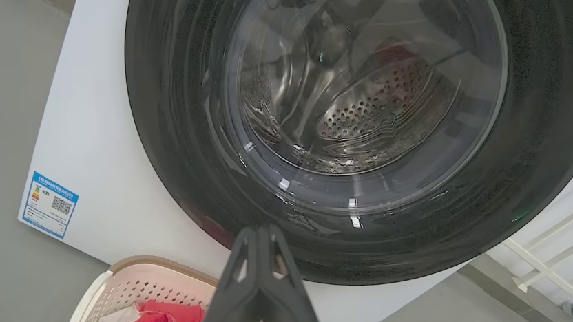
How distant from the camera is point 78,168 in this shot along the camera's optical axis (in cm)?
41.8

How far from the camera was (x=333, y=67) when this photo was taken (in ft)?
1.25

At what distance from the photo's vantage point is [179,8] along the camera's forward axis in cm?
30.1

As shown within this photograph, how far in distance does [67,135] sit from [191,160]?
16.6 cm

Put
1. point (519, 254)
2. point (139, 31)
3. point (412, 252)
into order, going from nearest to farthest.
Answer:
point (139, 31) < point (412, 252) < point (519, 254)

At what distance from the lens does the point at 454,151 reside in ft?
1.28

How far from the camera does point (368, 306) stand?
0.52 m

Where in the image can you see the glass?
(366, 58)

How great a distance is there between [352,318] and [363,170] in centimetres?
26.0

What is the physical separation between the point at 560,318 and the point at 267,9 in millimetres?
1702

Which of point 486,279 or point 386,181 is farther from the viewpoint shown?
point 486,279

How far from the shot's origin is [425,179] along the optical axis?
0.41m

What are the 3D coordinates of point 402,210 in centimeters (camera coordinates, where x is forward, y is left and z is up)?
(41.0, -13.9, -6.1)

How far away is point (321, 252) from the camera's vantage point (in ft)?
1.36

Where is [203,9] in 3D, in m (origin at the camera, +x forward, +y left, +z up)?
(0.311, 0.077, 0.140)

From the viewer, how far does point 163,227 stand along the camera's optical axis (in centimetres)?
45.9

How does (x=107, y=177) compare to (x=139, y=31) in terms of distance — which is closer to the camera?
(x=139, y=31)

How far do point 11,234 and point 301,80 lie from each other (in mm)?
476
